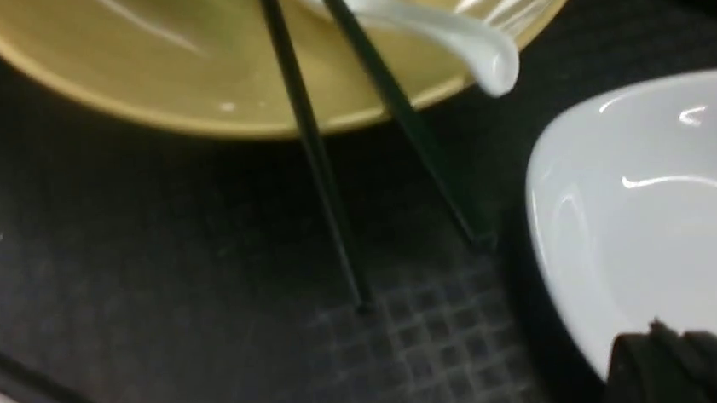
Give the depth of pixel (193, 12) relative to the camera. Use millimetres. Tell me briefly.
Looks like 284 mm.
Distance of pixel (28, 142) from the lens in millimetres? Tell me briefly.
314 mm, roughly.
Distance of pixel (714, 280) from the lens in millimetres? Answer in a sentence.
It's 282 mm away.
What's the depth to pixel (221, 83) in millimetres? Answer in a sentence.
It's roughly 268 mm from the lens.
Pixel (243, 56) is how far from the camera in millimetres? Answer in a sentence.
Pixel (243, 56) sits about 279 mm away.
what depth is pixel (229, 267) at
Use millimetres. Tell me briefly.
Looks like 289 mm.
